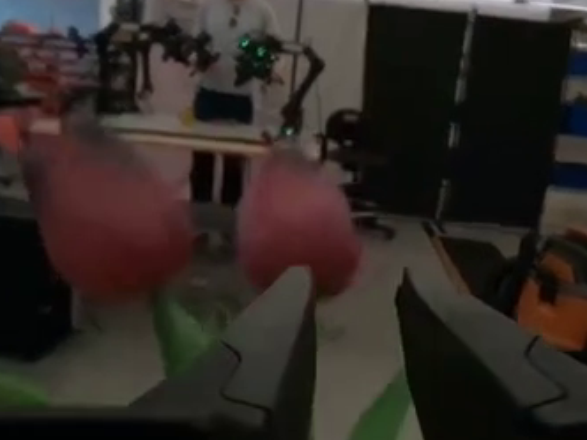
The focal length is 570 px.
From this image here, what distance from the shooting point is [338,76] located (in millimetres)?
4485

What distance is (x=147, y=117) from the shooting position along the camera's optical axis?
2829 mm

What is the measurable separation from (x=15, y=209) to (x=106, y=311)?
27.74 inches

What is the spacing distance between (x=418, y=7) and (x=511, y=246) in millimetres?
1950

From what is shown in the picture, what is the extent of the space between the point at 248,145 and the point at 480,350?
232.8 cm

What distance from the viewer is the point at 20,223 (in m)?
2.041

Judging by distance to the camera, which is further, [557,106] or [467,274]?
[557,106]

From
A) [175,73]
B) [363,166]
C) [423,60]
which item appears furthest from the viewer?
[423,60]

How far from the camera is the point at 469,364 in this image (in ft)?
0.239

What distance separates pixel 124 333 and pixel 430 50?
3.191 meters

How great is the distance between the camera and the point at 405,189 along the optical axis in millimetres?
4626

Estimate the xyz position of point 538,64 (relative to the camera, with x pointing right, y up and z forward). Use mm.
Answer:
(1914, 1216, 4375)

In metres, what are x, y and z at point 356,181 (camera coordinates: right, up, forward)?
(0.479, 0.299, 4.357)

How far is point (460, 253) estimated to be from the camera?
3.908m

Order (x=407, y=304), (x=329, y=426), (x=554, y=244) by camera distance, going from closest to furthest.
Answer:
1. (x=407, y=304)
2. (x=329, y=426)
3. (x=554, y=244)

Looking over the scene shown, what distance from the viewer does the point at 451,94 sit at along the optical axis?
175.52 inches

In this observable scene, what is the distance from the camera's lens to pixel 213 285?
9.776ft

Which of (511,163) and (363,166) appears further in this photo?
(511,163)

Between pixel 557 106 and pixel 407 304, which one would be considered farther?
pixel 557 106

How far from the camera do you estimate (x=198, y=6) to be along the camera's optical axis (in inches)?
139.39

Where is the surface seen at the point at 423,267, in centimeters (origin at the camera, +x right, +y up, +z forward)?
(81.2, -29.4, 358.8)

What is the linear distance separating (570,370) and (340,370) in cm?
234.4

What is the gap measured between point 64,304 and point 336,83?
2.887 metres
